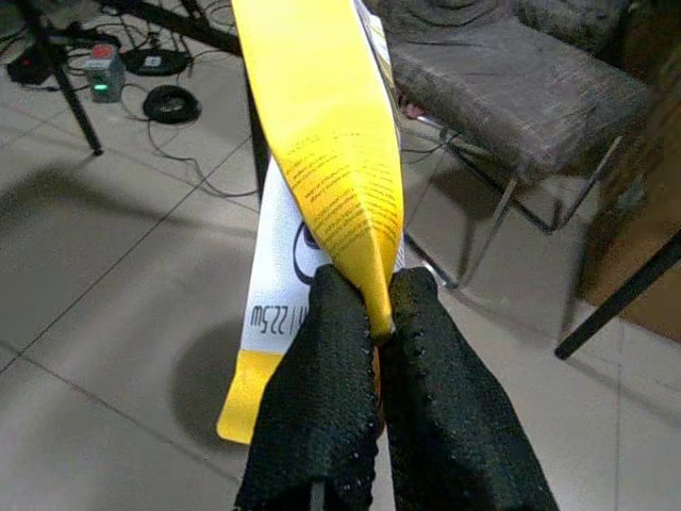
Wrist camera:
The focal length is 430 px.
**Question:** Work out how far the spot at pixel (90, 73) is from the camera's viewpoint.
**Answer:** The spot at pixel (90, 73) sits 129.9 centimetres from the camera.

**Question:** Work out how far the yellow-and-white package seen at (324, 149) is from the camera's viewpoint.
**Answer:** The yellow-and-white package seen at (324, 149) sits 10.2 centimetres from the camera.

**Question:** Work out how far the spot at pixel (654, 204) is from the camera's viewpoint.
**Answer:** The spot at pixel (654, 204) sits 83.4 centimetres from the camera.

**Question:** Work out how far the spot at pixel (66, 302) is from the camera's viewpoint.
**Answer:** The spot at pixel (66, 302) sits 90.5 centimetres from the camera.

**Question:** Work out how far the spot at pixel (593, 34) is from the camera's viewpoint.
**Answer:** The spot at pixel (593, 34) sits 99.7 centimetres from the camera.

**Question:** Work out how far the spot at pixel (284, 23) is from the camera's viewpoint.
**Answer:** The spot at pixel (284, 23) sits 11.9 centimetres from the camera.

